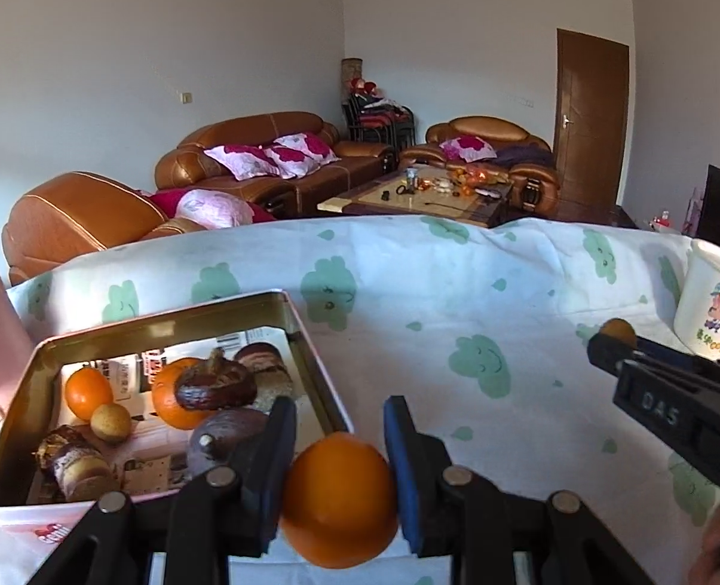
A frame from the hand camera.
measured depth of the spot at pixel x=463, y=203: 1775 mm
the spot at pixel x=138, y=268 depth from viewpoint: 285 mm
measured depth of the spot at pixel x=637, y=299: 319 mm
